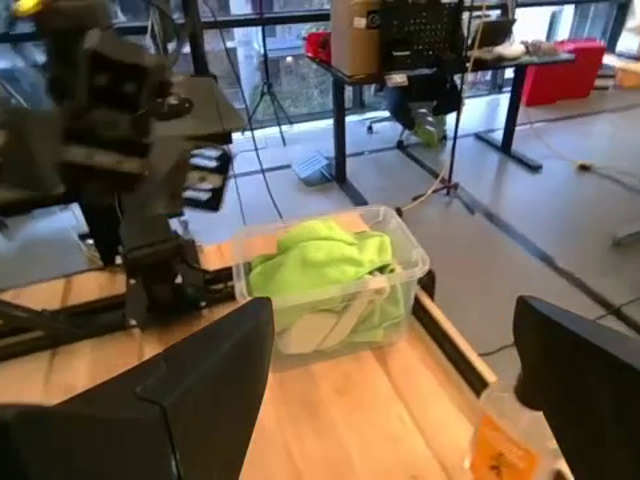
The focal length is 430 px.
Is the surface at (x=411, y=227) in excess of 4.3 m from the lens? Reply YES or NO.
NO.

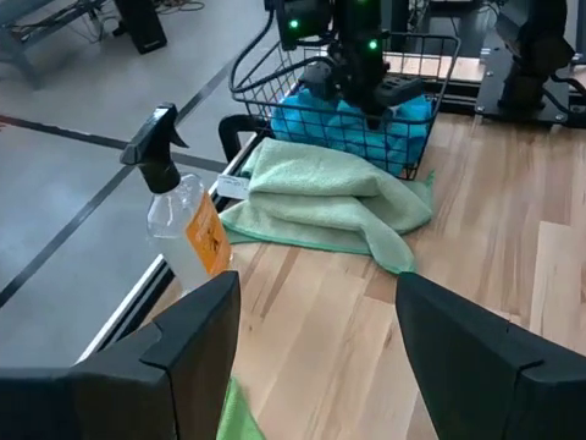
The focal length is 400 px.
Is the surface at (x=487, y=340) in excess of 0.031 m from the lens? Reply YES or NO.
YES.

